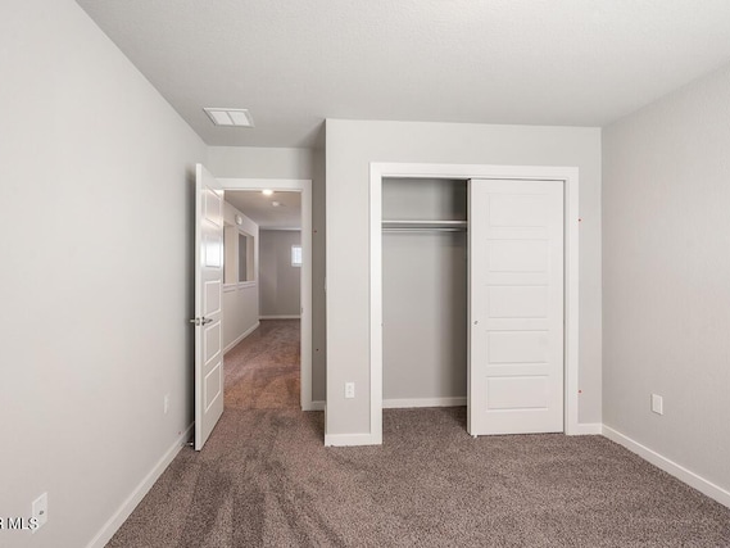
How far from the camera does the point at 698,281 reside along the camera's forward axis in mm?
2177

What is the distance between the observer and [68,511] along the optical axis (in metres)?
1.45

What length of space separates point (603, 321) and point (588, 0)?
229 cm

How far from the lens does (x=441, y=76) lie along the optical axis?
6.93ft

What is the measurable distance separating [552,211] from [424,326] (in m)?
1.51

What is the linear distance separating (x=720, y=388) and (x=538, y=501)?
48.1 inches

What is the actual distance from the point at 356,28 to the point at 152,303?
6.34ft

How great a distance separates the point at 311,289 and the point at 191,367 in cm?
120

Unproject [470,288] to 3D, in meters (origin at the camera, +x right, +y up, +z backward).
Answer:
(0.85, -0.11, -2.87)

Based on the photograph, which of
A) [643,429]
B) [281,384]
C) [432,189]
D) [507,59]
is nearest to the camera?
[507,59]

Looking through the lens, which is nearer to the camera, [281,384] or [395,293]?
[395,293]

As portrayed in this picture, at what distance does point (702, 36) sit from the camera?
1.78 meters

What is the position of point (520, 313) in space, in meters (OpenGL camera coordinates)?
(1.25, -0.32, -2.89)

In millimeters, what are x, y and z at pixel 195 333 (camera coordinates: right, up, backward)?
(-1302, -453, -2688)

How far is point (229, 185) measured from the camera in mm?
3255

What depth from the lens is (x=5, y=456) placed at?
3.77 feet

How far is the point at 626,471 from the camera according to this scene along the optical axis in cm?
235

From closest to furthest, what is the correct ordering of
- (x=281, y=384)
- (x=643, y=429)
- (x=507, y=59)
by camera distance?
(x=507, y=59), (x=643, y=429), (x=281, y=384)

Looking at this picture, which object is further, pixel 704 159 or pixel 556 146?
pixel 556 146

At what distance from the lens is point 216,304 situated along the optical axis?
9.76ft

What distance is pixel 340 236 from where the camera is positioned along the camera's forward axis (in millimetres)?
2692

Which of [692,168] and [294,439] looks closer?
[692,168]

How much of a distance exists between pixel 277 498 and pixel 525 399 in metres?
2.02
